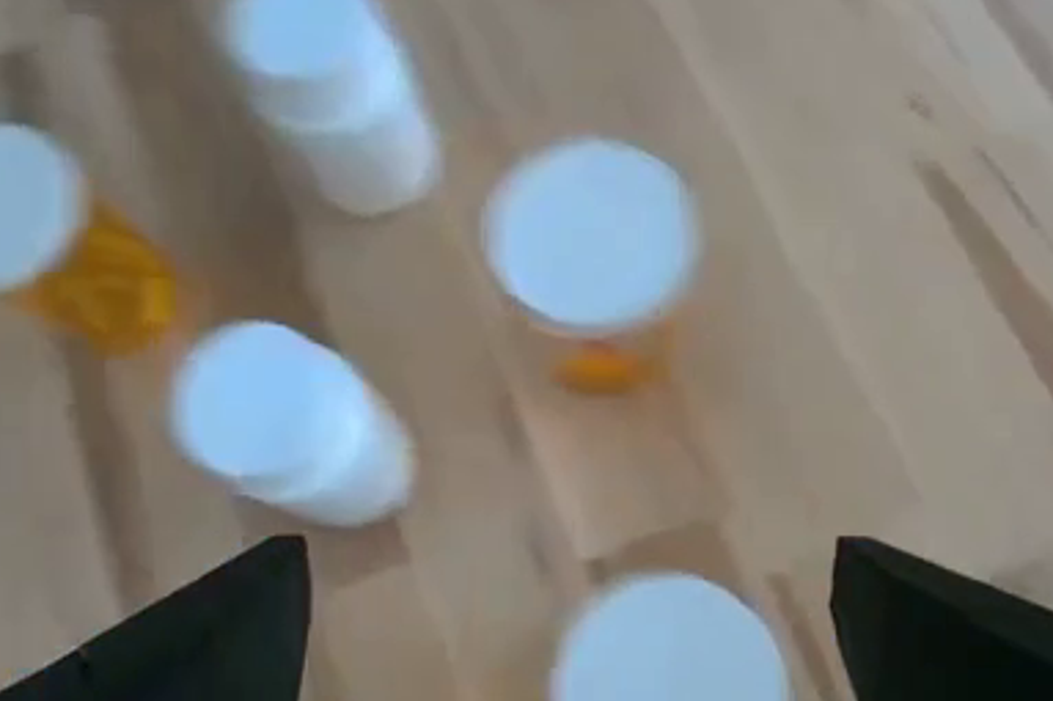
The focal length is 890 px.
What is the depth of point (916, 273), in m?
0.252
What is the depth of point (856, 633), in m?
0.100
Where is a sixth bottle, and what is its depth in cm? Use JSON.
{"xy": [674, 691], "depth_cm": 17.1}
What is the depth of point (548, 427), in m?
0.257
